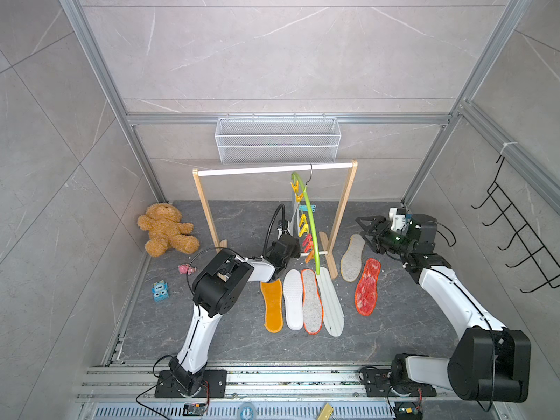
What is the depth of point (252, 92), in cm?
87.8
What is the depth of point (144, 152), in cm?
104.8
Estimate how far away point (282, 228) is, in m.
0.90
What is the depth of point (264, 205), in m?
1.22
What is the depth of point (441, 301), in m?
0.53
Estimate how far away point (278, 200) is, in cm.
124.0
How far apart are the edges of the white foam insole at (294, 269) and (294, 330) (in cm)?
22.2
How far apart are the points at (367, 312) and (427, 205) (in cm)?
58.7
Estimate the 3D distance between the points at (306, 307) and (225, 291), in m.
0.43
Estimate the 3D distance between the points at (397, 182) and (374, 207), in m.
0.15
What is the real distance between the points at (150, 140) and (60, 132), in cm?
36.3
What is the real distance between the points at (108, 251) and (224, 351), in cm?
50.8
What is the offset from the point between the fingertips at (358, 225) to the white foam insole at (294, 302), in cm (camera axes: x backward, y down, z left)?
-8.0, 27.3, 20.2
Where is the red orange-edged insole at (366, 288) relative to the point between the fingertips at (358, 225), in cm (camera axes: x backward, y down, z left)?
-11.8, 23.5, -7.0
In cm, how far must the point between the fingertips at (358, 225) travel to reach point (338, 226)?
7.3
